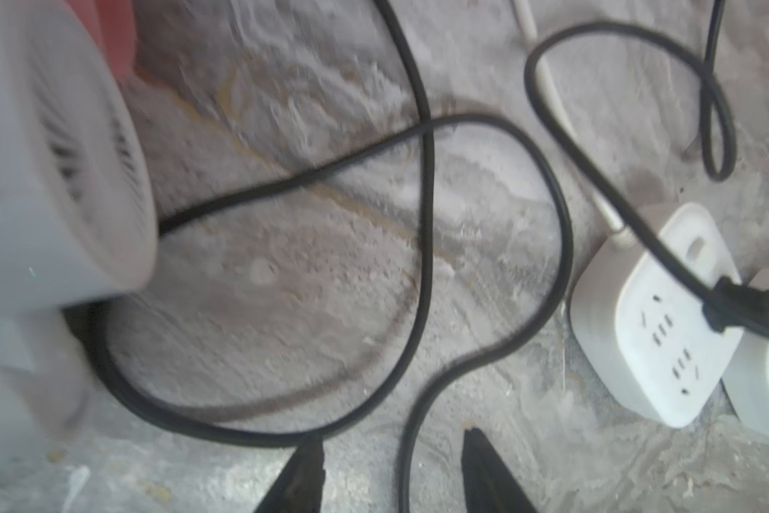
Query: How far into the scene is the plug at pixel (657, 355), counting from the camera? [mm]
Result: It's about 170 mm away.
Query: gripper to the plug at pixel (657, 355): go left or go right?
Result: From what I can see, right.
